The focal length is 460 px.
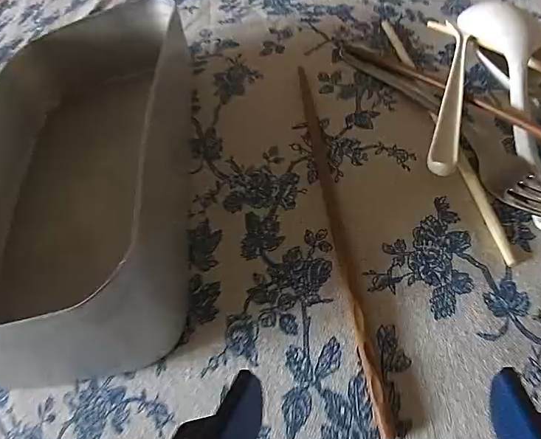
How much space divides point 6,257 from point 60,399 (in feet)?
0.308

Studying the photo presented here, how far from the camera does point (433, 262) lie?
0.562ft

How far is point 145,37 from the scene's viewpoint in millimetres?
269

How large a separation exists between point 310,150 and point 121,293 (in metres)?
0.121

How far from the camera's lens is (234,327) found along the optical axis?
172 mm

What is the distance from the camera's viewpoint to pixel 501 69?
21.7cm

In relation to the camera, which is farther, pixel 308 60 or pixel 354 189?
pixel 308 60

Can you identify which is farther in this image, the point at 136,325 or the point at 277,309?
the point at 277,309

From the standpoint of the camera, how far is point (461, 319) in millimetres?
155

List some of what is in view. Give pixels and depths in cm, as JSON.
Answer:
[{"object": "grey metal tray", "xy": [54, 204], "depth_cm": 23.5}, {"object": "single brown chopstick", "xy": [342, 241], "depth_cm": 18.4}]

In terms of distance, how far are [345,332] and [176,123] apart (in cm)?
12.4

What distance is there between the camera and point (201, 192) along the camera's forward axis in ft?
0.711

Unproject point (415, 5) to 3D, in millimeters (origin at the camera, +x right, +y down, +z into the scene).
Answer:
(97, -160, 296)

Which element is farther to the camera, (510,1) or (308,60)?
(510,1)

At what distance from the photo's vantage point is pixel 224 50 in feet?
0.957

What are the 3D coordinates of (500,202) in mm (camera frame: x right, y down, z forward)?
(101, -9, 182)

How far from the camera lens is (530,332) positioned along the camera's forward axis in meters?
0.145

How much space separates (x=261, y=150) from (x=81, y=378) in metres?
0.135
